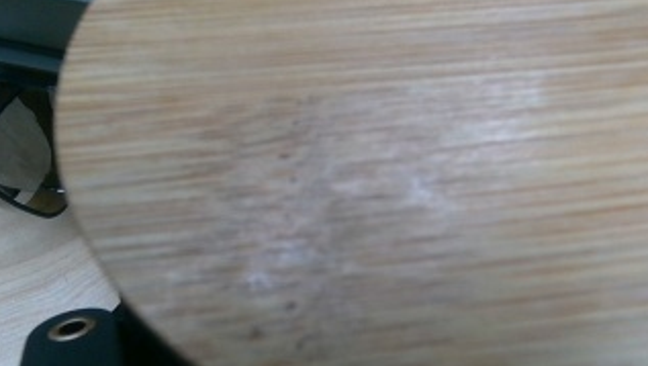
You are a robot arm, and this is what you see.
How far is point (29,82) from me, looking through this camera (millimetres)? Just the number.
144
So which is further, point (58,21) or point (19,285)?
point (19,285)
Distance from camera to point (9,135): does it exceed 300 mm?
no
